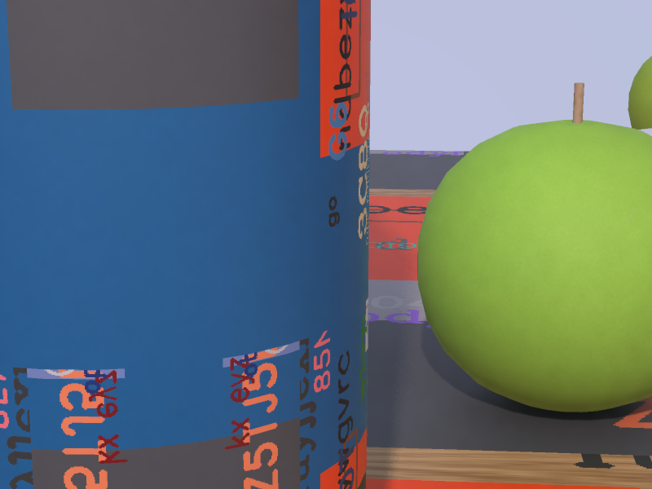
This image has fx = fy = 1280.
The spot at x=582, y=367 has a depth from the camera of 0.306 m.
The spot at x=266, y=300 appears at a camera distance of 0.168 m.
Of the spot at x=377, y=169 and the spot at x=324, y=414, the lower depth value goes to the spot at x=324, y=414.
